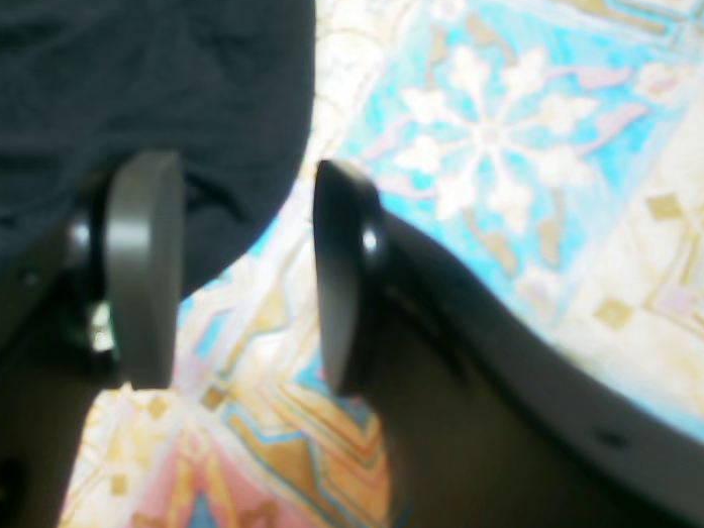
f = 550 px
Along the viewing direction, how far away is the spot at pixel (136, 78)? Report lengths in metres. It's 0.224 metres away.
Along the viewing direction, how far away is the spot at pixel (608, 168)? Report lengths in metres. It's 0.185 metres away.
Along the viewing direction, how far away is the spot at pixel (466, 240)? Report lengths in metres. It's 0.189 metres away.
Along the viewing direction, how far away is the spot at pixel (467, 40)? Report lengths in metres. It's 0.198 metres away.
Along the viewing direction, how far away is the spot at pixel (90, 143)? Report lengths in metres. It's 0.224 metres away.
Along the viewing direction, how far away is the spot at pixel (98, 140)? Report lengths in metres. It's 0.224 metres away.
